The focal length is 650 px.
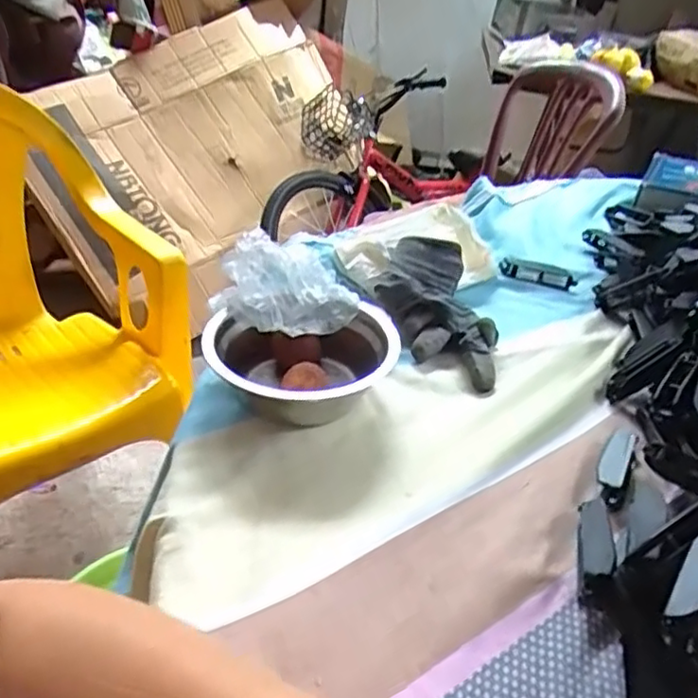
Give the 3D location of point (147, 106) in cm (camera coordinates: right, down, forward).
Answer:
(-69.9, -84.0, 226.3)

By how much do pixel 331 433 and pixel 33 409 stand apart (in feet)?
3.08

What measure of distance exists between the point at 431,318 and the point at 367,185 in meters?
1.84

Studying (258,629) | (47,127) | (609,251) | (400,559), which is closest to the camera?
(258,629)

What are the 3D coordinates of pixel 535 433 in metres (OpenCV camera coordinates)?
(0.131, 0.059, 0.459)

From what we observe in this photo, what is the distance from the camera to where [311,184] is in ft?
7.20

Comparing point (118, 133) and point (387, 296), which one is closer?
point (387, 296)

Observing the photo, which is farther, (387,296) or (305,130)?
(305,130)

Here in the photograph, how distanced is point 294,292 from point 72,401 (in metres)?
0.83

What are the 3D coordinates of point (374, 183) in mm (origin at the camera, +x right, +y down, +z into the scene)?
(93, -614, 2431)

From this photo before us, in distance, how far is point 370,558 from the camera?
366mm

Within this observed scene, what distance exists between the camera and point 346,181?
2.26 meters

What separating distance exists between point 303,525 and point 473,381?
194mm

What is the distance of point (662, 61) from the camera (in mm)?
2038

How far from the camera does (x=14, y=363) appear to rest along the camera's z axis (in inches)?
49.34

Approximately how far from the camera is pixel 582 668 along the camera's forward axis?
33.0 centimetres

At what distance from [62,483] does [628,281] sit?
4.283 feet

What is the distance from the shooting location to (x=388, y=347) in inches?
18.32

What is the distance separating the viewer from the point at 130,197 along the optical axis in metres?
2.07

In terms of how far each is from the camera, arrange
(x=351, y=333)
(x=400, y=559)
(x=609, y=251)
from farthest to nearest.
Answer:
(x=609, y=251)
(x=351, y=333)
(x=400, y=559)

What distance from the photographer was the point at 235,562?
359 millimetres

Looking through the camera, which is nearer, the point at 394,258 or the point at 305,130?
the point at 394,258

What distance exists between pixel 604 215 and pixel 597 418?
430mm
